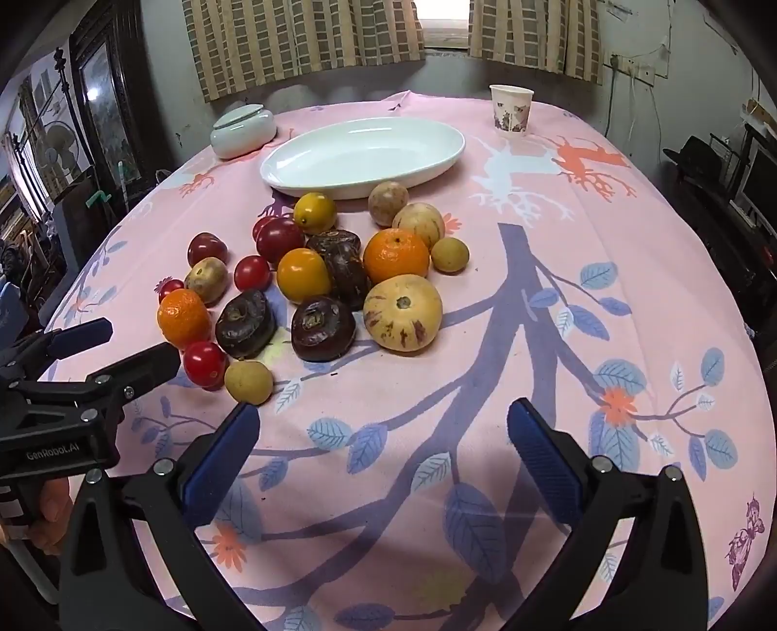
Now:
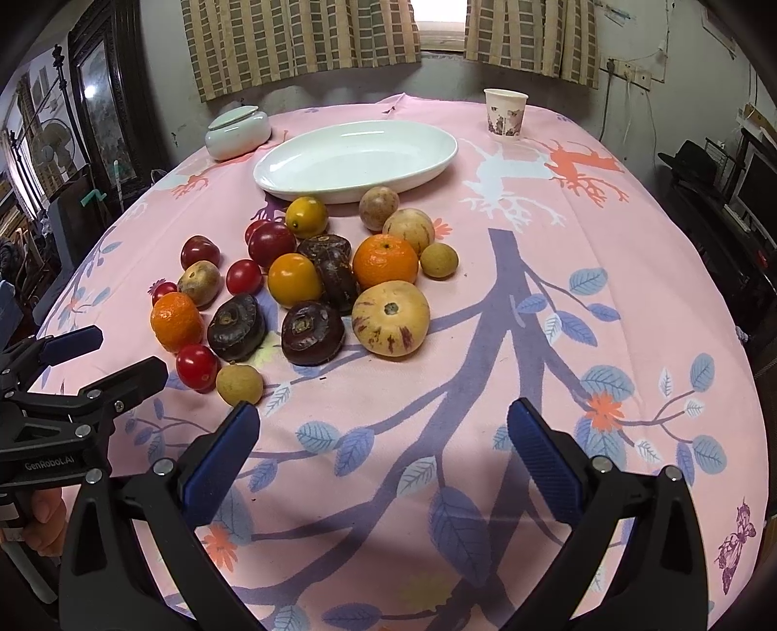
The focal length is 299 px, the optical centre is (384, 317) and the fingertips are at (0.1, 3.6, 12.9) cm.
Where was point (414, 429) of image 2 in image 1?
[428, 424]
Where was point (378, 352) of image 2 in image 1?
[390, 346]
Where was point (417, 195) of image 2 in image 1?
[426, 190]
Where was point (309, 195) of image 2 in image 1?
[317, 191]
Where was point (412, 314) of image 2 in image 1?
[424, 308]
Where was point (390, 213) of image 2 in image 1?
[399, 208]
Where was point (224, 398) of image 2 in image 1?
[233, 395]
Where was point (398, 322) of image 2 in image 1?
[411, 316]
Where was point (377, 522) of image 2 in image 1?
[390, 520]
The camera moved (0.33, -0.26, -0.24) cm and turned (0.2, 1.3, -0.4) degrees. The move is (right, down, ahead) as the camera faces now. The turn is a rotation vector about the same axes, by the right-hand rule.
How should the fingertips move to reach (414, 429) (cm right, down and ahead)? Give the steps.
Match in image 1: (428, 424)
Lens distortion: small
With the camera's turn undone = (428, 424) rotated by (-0.2, -1.3, 0.4) degrees = (420, 425)
Shift in x = 420 - 414 = 6 px, too small to triangulate
Depth ≈ 15.1 cm
Right of the camera ≈ 1.6 cm
Down from the camera ≈ 6.0 cm
Offset = (right, down, depth) - fingertips = (1.6, 6.0, 15.1) - (0.1, 3.6, 12.9) = (1.5, 2.4, 2.2) cm
Between the fingers? no
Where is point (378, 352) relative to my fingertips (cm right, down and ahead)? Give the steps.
Match in image 1: (390, 346)
Lens distortion: small
With the camera's turn undone = (390, 346) rotated by (-0.2, -1.3, 0.4) degrees = (383, 347)
Shift in x = 383 - 378 = 5 px, too small to triangulate
Depth ≈ 17.0 cm
Right of the camera = (x - centre x) · depth / focal length = (378 - 384) · 17.0 / 299 = -0.3 cm
Down from the camera = (y - centre y) · depth / focal length = (352 - 317) · 17.0 / 299 = 2.0 cm
Offset = (right, down, depth) - fingertips = (-0.3, 2.0, 17.0) - (0.1, 3.6, 12.9) = (-0.4, -1.6, 4.1) cm
Between the fingers? no
